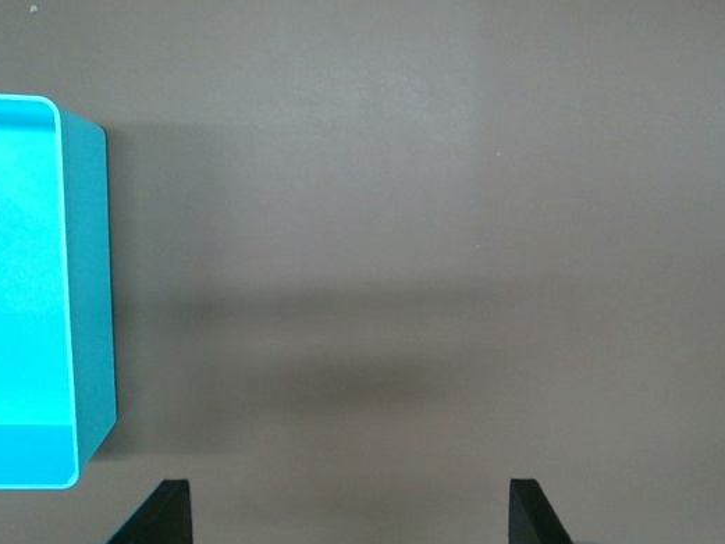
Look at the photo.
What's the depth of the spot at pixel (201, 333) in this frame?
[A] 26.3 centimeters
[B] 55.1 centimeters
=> [B]
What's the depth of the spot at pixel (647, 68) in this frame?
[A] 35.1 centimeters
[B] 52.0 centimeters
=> [B]
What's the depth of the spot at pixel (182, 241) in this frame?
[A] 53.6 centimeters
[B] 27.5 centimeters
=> [A]
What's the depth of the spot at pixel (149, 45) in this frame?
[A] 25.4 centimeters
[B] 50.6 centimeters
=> [B]
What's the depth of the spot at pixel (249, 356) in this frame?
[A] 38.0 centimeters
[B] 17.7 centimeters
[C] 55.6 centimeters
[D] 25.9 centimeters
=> [C]
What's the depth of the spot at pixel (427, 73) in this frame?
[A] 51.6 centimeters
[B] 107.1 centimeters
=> [A]
